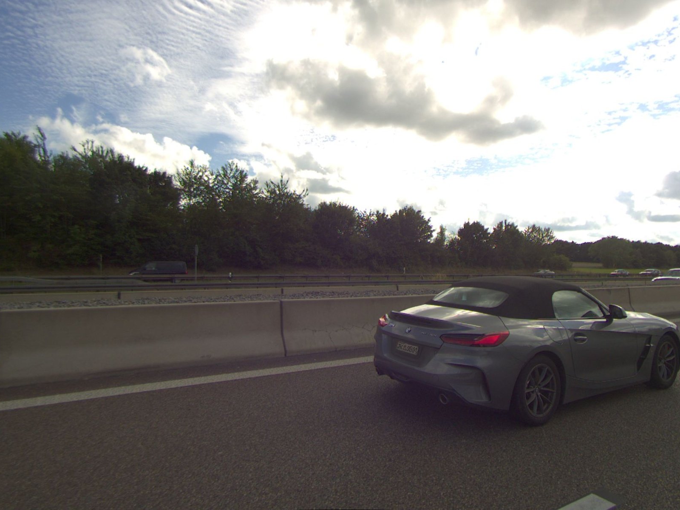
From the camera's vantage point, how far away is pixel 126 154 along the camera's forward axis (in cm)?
4899

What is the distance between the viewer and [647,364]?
6080mm

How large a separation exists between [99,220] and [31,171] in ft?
24.7

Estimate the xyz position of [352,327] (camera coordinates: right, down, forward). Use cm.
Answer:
(9, 53, 319)

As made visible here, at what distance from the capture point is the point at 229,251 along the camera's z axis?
4763 centimetres

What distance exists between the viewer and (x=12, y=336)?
16.3 feet

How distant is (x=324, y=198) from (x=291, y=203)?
285 inches

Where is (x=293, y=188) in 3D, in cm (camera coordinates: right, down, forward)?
(-616, -836, 5540)

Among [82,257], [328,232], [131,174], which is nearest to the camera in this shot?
[82,257]

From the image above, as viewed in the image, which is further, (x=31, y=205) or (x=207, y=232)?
(x=207, y=232)

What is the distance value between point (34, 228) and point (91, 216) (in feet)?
16.0

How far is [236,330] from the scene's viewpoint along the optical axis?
6.25 meters

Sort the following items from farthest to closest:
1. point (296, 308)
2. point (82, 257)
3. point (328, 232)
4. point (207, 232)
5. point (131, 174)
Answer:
point (328, 232)
point (207, 232)
point (131, 174)
point (82, 257)
point (296, 308)

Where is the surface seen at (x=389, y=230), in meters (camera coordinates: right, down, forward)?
(7.31, -3.39, 60.63)

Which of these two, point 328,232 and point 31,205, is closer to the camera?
point 31,205

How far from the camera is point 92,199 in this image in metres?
43.5

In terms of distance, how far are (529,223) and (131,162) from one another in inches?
2603

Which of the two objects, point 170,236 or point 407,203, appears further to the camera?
point 407,203

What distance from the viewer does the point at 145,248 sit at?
44.3m

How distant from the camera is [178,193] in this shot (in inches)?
1886

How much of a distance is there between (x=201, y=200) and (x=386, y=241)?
25.0m

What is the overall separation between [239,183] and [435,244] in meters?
30.5

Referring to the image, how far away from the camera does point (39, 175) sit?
132 feet
